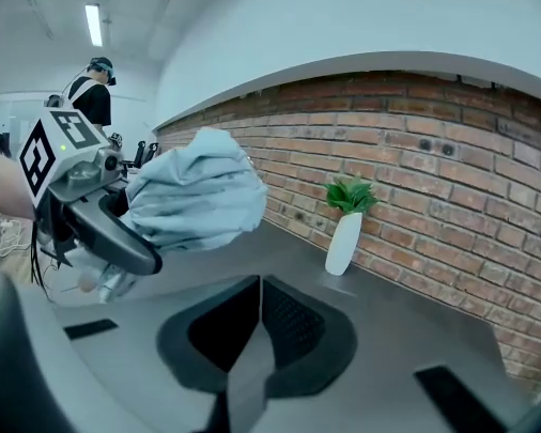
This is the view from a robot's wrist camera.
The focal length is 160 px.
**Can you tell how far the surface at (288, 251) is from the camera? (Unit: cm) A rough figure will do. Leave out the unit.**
57

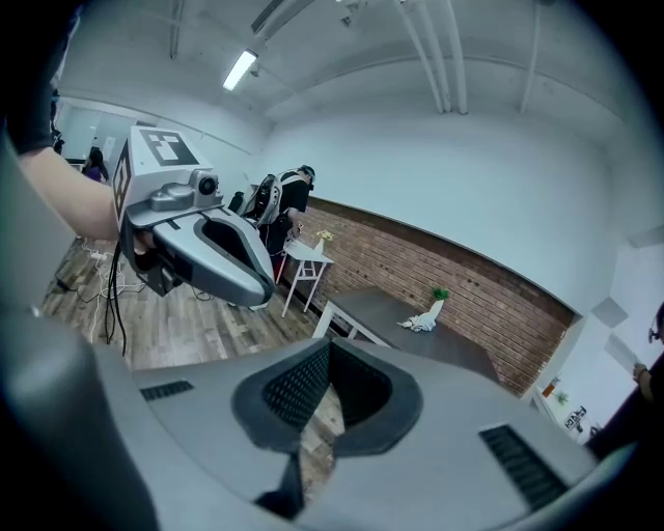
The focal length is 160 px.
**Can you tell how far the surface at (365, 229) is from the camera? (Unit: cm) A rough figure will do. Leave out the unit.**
165

